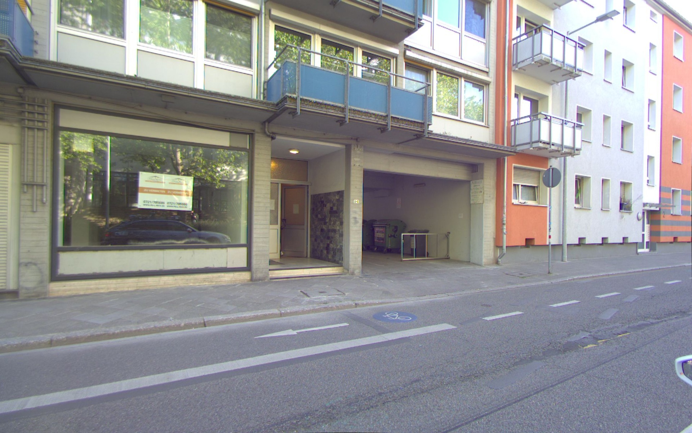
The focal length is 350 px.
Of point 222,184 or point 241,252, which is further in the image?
point 222,184

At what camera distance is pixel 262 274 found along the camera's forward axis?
8.29 metres

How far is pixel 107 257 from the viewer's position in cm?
686

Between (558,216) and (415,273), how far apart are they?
8066 millimetres

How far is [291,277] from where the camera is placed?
8527 millimetres

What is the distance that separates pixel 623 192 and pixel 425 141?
1336cm

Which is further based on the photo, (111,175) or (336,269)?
(111,175)

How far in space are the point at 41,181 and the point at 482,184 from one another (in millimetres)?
11589

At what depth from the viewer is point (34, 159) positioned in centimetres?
620

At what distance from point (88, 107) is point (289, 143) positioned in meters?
4.35

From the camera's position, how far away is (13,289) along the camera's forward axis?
6.12m

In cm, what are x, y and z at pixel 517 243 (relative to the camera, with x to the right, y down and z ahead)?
(629, 85, 1325)

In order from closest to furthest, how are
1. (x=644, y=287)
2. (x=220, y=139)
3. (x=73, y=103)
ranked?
(x=73, y=103) < (x=220, y=139) < (x=644, y=287)

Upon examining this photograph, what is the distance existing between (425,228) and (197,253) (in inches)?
371

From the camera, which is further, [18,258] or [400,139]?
[400,139]

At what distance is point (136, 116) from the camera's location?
703 centimetres

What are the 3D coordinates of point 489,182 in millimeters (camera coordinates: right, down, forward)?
(4893, -1229, 12289)

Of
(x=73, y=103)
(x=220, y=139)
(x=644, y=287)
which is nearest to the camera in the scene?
(x=73, y=103)

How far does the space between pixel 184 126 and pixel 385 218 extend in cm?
953

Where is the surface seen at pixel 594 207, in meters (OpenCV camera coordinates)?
(10.77, -0.50, 15.57)

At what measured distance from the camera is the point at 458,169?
1232 centimetres

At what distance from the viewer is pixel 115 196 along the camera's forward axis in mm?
18562

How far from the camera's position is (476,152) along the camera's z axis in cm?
1154
